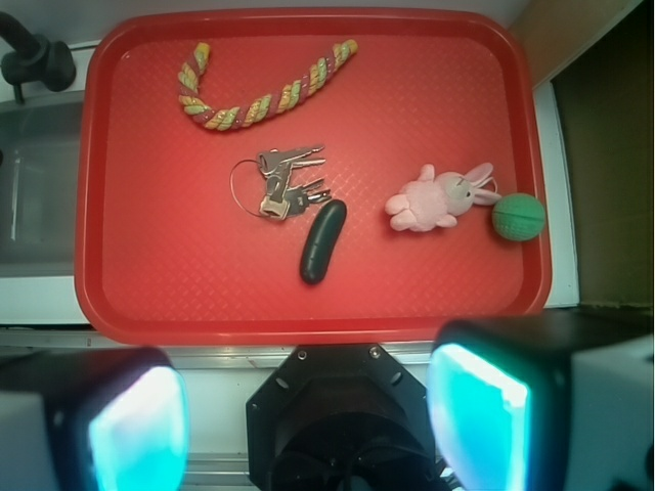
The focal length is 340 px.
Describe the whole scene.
A red tray seen from above holds a few small items: a multicoloured twisted rope, a bunch of keys on a ring, a dark green cucumber-like object, a pink plush bunny and a green ball. Part of a grey sink basin and a dark faucet is visible on the left. Black gripper parts with bright cyan glowing areas show at the bottom.

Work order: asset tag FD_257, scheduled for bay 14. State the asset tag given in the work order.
FD_257

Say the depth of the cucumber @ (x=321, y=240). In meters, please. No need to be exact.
0.27 meters.

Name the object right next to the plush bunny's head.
A green ball

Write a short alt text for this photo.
A red tray with a twisted rope, keys, a dark green cucumber-like object, a pink plush bunny and a green ball, seen from above.

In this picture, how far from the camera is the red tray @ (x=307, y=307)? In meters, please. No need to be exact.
0.29 meters.

